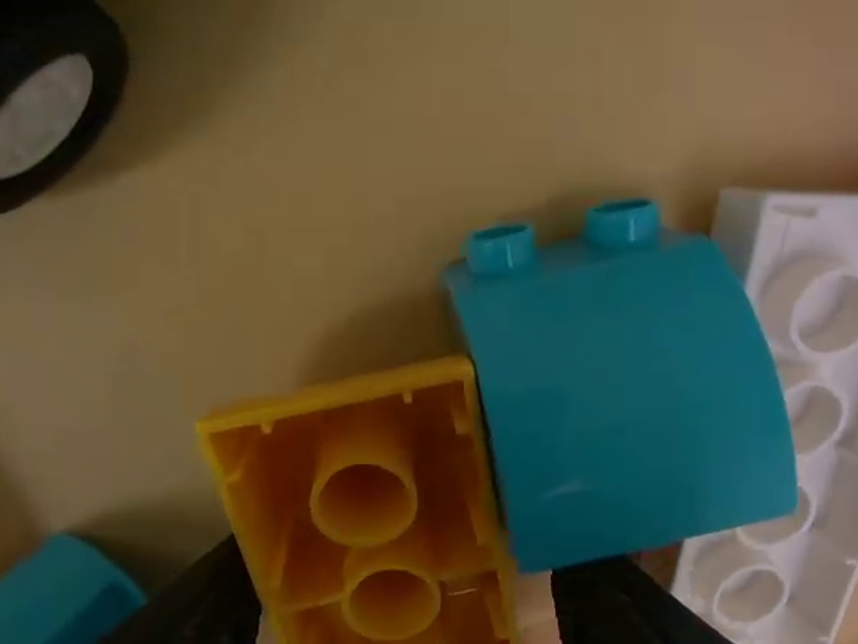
What's the depth of the upturned yellow brick @ (363, 501) in this frame, in centimetres? Leave out the unit.
7.3
What's the depth of the teal curved brick @ (628, 390) in this frame, in centimetres? Leave out the unit.
6.4
What's the depth of the white brick @ (779, 582) in this frame, in centimetres? Leave out the unit.
9.0
How should I move, left or right, to get my gripper in line with the white brick @ (779, 582)?
right
left or right of the jaws: the teal curved brick @ (628, 390)
right
How far left/right must the TCP travel to sit in line with the upturned yellow brick @ (363, 501), in centimetres?
0.6 left
To aim straight at the upturned yellow brick @ (363, 501), how far up or down in the gripper's frame should the gripper travel, in centimetres?
2.4 up
